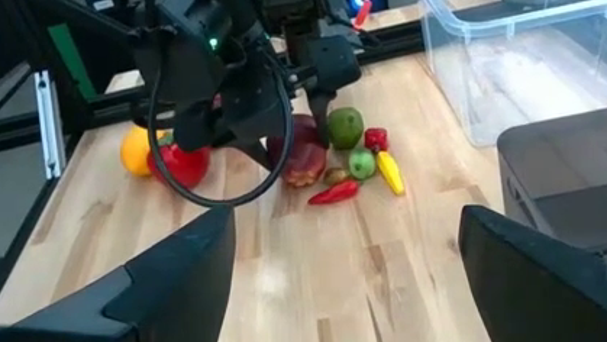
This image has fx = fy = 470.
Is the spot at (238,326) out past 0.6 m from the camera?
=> No
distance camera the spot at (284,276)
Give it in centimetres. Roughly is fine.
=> 43 cm
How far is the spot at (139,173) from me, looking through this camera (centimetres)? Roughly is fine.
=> 57 cm
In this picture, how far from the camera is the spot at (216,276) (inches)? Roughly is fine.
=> 4 in
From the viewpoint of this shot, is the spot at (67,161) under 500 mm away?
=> No
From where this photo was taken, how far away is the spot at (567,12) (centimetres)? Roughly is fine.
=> 38 cm
